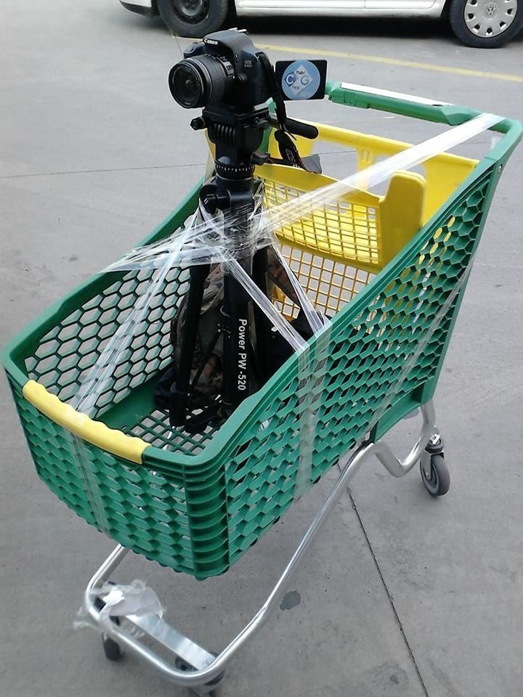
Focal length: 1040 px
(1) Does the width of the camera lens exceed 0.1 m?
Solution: Nope
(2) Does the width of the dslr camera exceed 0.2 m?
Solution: Nope
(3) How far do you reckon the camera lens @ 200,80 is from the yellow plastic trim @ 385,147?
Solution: About 0.6 m apart.
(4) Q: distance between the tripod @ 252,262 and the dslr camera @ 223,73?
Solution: It comes to 0.4 m.
